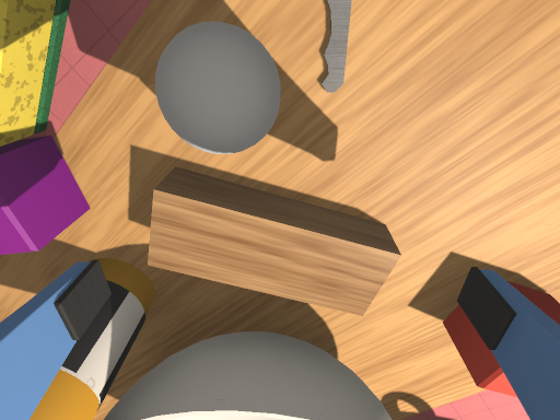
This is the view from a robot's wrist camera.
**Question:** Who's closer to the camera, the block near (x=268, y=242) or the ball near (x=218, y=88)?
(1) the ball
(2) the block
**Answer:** (1) the ball

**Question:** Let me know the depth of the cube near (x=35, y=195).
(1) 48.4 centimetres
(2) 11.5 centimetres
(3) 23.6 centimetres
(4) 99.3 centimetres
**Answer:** (2) 11.5 centimetres

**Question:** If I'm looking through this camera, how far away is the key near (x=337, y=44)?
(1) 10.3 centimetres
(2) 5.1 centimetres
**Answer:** (1) 10.3 centimetres

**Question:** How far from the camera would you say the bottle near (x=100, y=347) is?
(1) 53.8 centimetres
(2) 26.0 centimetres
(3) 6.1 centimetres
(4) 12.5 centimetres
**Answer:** (4) 12.5 centimetres

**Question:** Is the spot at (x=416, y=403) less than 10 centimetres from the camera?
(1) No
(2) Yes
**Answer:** (1) No

